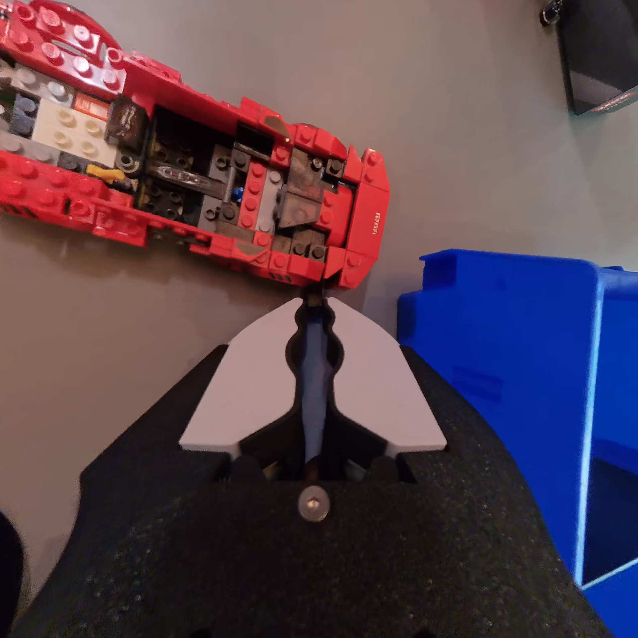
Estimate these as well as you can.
From the blue plastic bin seen at (517, 362), how far is point (491, 241)? Answer in inches. Roughly is fine. 6 inches.
Please report the distance between the lens and the blue plastic bin seen at (517, 362). Answer in inches. Roughly is fine. 4 inches.
Determine the distance from point (444, 41) to point (137, 295). Answer in inches. Roughly is fine. 9 inches.
How far back from the lens is point (444, 41)? Answer in inches. Roughly is fine. 7 inches.
Depth estimate for point (257, 278), please. Answer in inches. Roughly is fine. 5 inches.
What distance is there between point (576, 132) and point (210, 623)? Answer in inches. Roughly is fine. 14 inches.
what is distance of point (617, 547) to the camera
Answer in inches. Roughly is fine. 5 inches.
What's the 3D distance point (617, 547) to point (257, 278)? Answer in inches. Roughly is fine. 9 inches.
